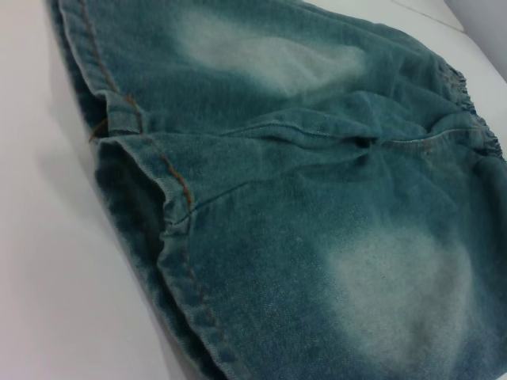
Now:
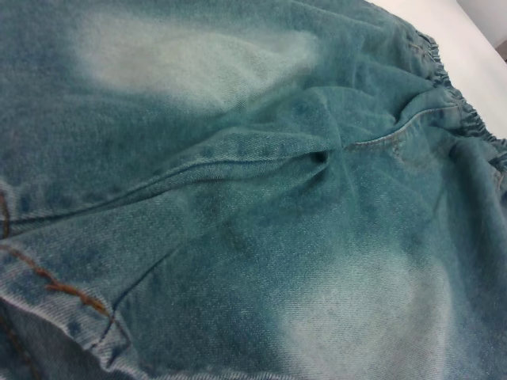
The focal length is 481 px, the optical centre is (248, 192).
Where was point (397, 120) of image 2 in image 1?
[428, 132]
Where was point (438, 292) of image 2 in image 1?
[460, 268]
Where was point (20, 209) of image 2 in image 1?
[149, 128]
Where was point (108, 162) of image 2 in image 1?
[203, 115]
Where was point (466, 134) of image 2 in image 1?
[488, 155]
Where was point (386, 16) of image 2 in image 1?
[422, 45]
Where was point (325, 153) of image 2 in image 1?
[368, 141]
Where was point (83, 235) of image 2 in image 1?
[194, 150]
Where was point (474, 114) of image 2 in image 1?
[495, 140]
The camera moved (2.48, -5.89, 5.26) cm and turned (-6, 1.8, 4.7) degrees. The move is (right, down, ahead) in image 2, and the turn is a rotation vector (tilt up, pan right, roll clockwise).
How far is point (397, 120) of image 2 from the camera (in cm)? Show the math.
Match in image 1: (428, 132)
Lens distortion: small
Without the rotation = (428, 132) rotated by (6, -1.8, -4.7) degrees = (407, 67)
Disparity in y = 67 − 120 = -53 px
Pixels from centre = 67 − 192 = -125 px
Depth = (focal length × move down − pixels from centre × move ahead) / disparity = (481 × (-5.89) − (-125) × 5.26) / (-53) = (-2833.09 − (-657.5)) / (-53) = -2175.59 / (-53) = 41.0 cm
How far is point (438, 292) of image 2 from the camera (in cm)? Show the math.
Match in image 1: (460, 268)
Lens distortion: small
Without the rotation = (460, 268) rotated by (6, -1.8, -4.7) degrees = (444, 200)
Disparity in y = 200 − 292 = -92 px
Pixels from centre = 200 − 192 = 8 px
Depth = (focal length × move down − pixels from centre × move ahead) / disparity = (481 × (-5.89) − 8 × 5.26) / (-92) = (-2833.09 − 42.08) / (-92) = -2875.17 / (-92) = 31.3 cm
